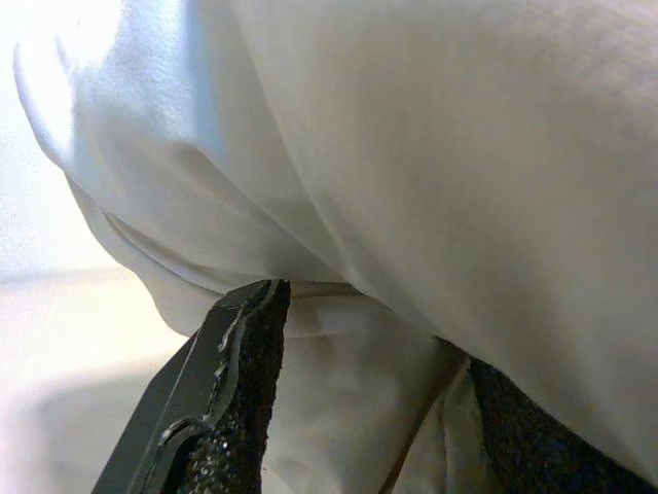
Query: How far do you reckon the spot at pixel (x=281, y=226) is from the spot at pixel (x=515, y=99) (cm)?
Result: ~4.9cm.
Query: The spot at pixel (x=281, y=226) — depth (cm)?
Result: ~8.8cm.
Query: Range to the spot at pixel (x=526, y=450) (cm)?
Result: ~6.9cm.
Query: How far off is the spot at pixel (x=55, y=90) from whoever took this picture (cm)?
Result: ~10.7cm.
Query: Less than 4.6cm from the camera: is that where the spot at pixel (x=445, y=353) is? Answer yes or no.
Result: No.
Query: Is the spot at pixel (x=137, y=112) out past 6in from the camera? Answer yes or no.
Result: No.
